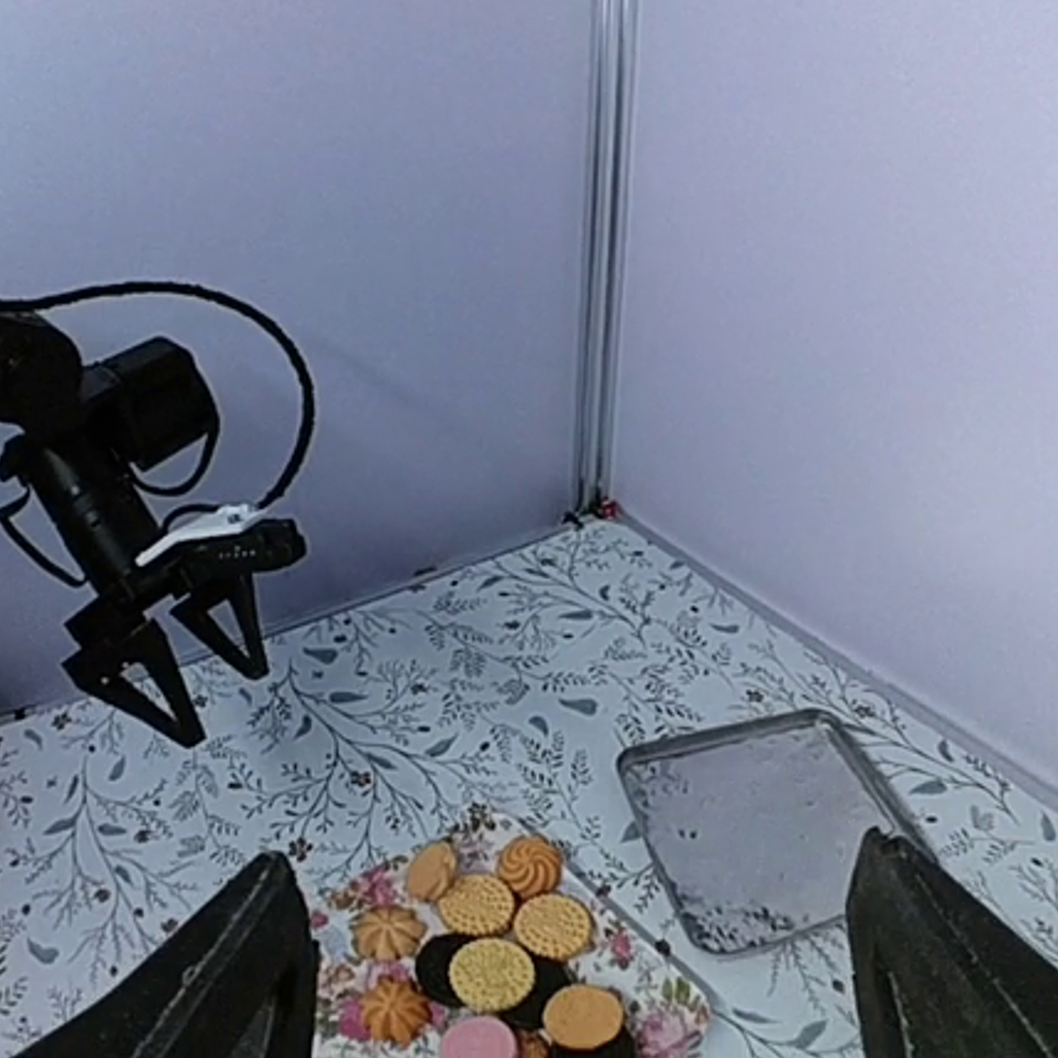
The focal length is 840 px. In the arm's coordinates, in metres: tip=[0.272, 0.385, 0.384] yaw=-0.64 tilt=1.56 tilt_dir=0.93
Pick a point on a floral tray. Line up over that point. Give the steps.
Floral tray: pixel (671, 1012)
Spot straight below the gripper: below the image
Error right in the image ≈ 0.063 m
Error up in the image ≈ 0.169 m
Image right, in the arm's axes = (cos(yaw), sin(yaw)) = (cos(-0.64), sin(-0.64)) = (0.802, -0.597)
Image up, in the arm's axes = (-sin(yaw), cos(yaw)) = (0.597, 0.802)
Move = error right × image right + error up × image up = 0.063 × (0.802, -0.597) + 0.169 × (0.597, 0.802) = (0.151, 0.098) m
New position = tip + move = (0.272, 0.385) + (0.151, 0.098) = (0.423, 0.483) m
Distance to move = √(0.151² + 0.098²) = 0.180 m
Lined up to begin with (within 0.02 m)? 0.180 ≥ 0.02, so no
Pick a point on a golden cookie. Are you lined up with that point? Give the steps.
Golden cookie: pixel (488, 972)
Spot straight below the gripper: below the image
Error right in the image ≈ -0.041 m
Error up in the image ≈ 0.183 m
Image right, in the arm's axes = (cos(yaw), sin(yaw)) = (cos(-0.64), sin(-0.64)) = (0.802, -0.597)
Image up, in the arm's axes = (-sin(yaw), cos(yaw)) = (0.597, 0.802)
Move = error right × image right + error up × image up = -0.041 × (0.802, -0.597) + 0.183 × (0.597, 0.802) = (0.076, 0.171) m
New position = tip + move = (0.272, 0.385) + (0.076, 0.171) = (0.348, 0.556) m
Distance to move = √(0.076² + 0.171²) = 0.187 m
Lined up (within 0.02 m)? 0.187 ≥ 0.02, so no
